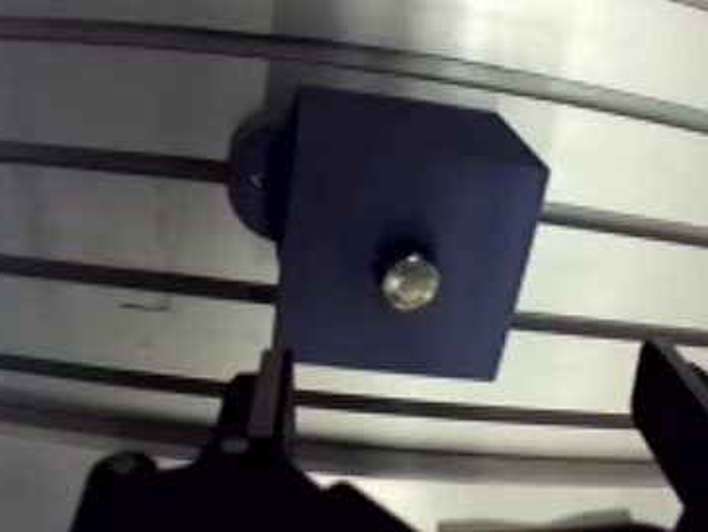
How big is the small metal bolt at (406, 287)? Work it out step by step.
Real span ≈ 1.7 cm
Endpoints: (390, 304), (431, 262)
Span in the image = sqrt((431 - 390)^2 + (304 - 262)^2) = 59 px
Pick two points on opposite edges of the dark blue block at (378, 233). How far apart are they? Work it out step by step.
Real span ≈ 7.4 cm
Endpoints: (285, 221), (528, 253)
Span in the image = sqrt((528 - 285)^2 + (253 - 221)^2) = 245 px
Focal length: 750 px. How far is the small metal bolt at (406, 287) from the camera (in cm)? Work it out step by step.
Depth = focal length * real span / span in the image = 750 * 1.7 / 59 = 21.6 cm
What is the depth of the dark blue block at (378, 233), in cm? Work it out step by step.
Depth = focal length * real span / span in the image = 750 * 7.4 / 245 = 22.7 cm
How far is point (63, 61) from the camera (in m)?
0.26
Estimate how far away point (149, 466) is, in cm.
12.0
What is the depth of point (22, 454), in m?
0.33
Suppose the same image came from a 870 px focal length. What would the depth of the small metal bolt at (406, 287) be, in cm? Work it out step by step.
Depth = focal length * real span / span in the image = 870 * 1.7 / 59 = 25.1 cm
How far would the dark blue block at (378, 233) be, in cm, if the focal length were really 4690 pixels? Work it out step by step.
Depth = focal length * real span / span in the image = 4690 * 7.4 / 245 = 141.7 cm
